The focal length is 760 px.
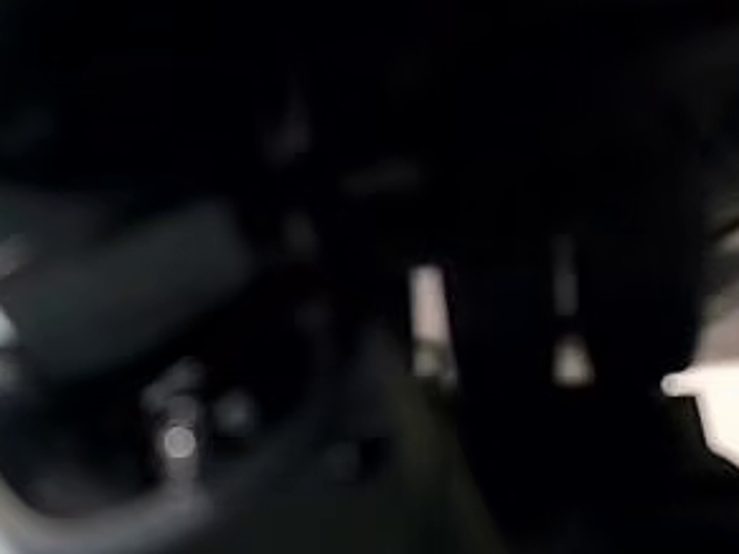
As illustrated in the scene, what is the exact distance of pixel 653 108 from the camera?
0.212 ft

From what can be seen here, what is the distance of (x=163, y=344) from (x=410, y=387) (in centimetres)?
1.9

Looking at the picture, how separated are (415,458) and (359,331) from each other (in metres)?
0.01

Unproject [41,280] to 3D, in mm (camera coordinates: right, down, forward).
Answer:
(-24, 0, 54)

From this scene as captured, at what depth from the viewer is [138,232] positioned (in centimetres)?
5.4

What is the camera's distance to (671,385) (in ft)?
0.30

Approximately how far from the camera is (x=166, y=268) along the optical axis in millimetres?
54

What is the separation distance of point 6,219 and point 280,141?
0.02 metres

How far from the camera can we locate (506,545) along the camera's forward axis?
71 millimetres

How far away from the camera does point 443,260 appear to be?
0.07m

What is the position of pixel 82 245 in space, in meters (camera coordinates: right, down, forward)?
(-0.020, -0.002, 0.054)

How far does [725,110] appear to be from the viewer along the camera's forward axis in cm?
6.7

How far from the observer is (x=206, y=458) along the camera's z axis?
0.05m

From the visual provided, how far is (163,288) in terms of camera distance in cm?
5.5

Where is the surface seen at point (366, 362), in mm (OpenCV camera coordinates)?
(0, 6, 54)
